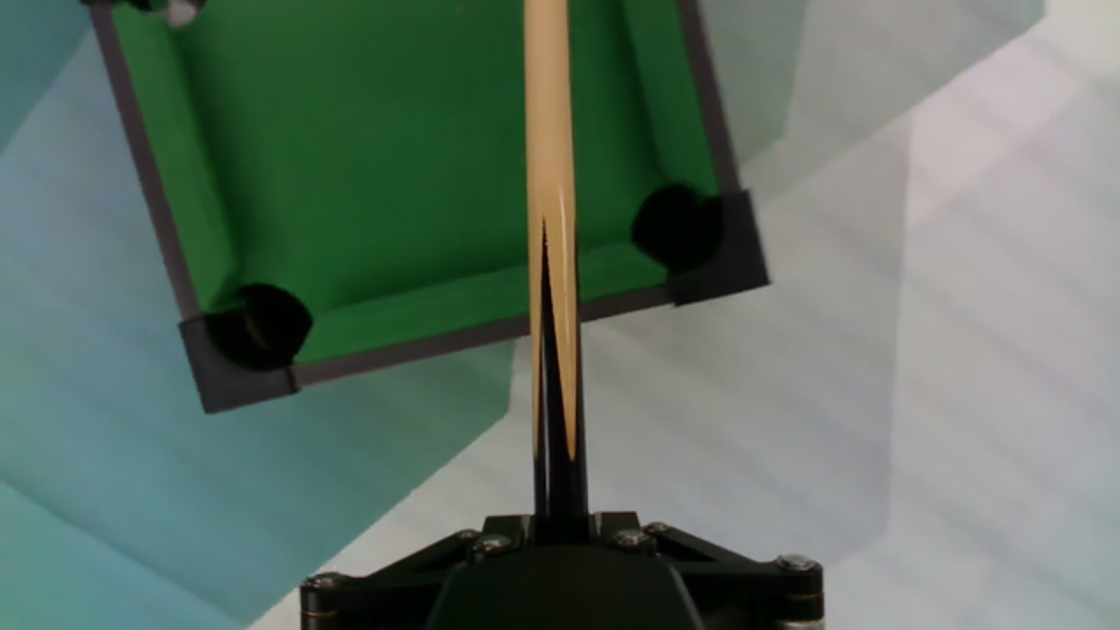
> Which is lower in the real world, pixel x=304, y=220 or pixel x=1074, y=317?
Pixel x=1074, y=317
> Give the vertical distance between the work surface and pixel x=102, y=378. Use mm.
About 0 mm
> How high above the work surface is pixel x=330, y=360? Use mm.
About 73 mm
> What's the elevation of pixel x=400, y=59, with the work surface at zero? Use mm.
About 54 mm
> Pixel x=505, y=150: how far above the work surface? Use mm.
About 54 mm
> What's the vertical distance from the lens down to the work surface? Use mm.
About 384 mm
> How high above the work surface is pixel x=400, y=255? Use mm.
About 55 mm
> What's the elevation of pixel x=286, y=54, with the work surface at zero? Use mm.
About 54 mm
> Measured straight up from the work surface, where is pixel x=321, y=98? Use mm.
About 54 mm
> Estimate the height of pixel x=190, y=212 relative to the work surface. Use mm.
About 72 mm
